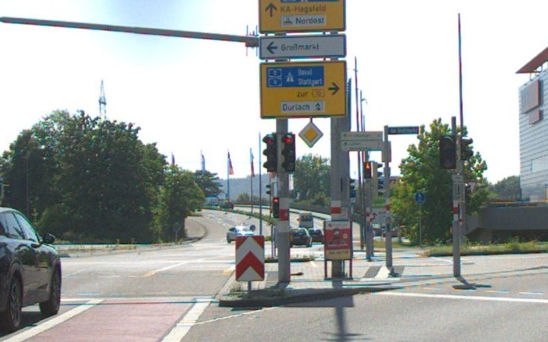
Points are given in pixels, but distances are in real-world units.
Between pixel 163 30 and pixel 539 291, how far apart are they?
33.1 feet

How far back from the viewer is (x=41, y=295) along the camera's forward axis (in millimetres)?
17256

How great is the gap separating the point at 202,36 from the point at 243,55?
106 cm

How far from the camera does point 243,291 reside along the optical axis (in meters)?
21.7

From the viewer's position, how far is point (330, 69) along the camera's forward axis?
25.6 m

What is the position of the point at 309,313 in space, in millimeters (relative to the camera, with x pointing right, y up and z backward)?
(571, -2168, -18360)

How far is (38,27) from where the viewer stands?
26067 mm

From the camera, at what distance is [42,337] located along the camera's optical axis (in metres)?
15.5

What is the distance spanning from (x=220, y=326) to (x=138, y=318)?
6.35 ft

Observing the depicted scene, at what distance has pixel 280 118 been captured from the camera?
2575 cm

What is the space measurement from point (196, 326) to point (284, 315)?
2.13 metres

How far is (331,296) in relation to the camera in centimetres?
2128

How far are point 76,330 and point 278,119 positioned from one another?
405 inches

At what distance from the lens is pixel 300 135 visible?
2567cm

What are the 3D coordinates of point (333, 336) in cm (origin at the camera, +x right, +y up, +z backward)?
(78, -206, -1494)

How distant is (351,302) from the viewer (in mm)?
20331

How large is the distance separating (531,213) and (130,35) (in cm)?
4469

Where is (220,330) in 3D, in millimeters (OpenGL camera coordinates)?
(-744, -2115, -16051)
